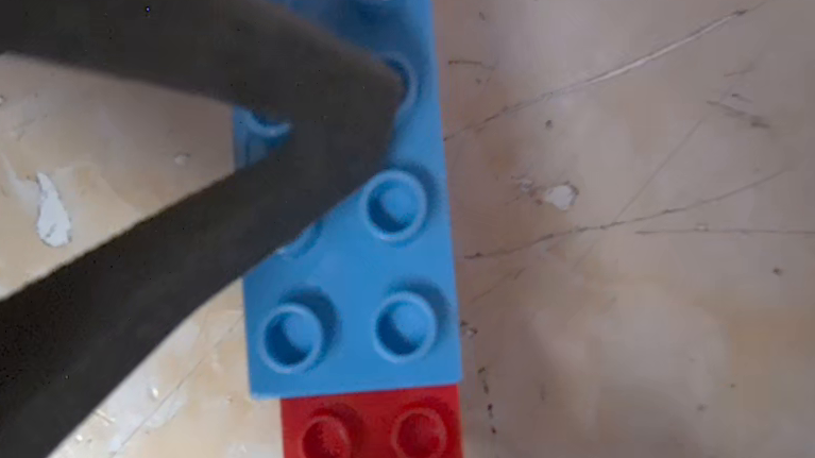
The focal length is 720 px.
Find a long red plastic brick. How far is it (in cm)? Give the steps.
Pixel: (380, 436)
Edges: (284, 444), (460, 430)
Span in pixels = sqrt((460 - 284)**2 + (444 - 430)**2) = 177 px
Real span ~ 3.1 cm
Distance = focal length * real span / span in pixels = 720 * 3.1 / 177 = 12.6 cm
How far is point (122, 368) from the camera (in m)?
0.082
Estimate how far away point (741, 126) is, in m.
0.162
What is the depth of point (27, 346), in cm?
7.6
